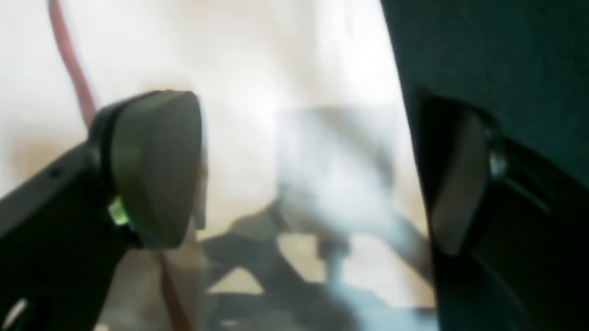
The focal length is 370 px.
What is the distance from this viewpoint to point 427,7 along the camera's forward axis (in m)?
0.10

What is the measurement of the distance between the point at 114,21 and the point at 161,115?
0.06 m

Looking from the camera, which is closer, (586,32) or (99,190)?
(99,190)

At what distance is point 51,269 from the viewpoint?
0.205ft

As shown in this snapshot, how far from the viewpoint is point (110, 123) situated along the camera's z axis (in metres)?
0.07

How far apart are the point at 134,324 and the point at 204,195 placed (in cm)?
5.2

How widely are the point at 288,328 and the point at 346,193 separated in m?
0.05

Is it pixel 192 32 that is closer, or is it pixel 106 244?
pixel 106 244

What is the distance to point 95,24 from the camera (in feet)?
0.37

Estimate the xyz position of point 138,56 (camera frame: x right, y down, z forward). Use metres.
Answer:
(-0.048, -0.034, 0.113)

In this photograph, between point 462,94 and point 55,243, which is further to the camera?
point 462,94

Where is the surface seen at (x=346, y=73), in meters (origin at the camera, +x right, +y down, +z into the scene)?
(0.015, -0.027, 0.105)

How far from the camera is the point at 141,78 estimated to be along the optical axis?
0.375 ft

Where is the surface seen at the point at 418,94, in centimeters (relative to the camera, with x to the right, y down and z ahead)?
(3.6, -2.1, 10.5)

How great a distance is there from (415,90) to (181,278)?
94 mm

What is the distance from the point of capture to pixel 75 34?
0.11 metres

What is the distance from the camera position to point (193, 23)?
0.361ft

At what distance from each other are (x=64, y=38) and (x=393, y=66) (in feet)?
0.33

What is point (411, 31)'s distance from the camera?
4.02 inches

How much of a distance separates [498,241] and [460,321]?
2.52 inches

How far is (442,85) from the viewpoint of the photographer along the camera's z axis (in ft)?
0.34
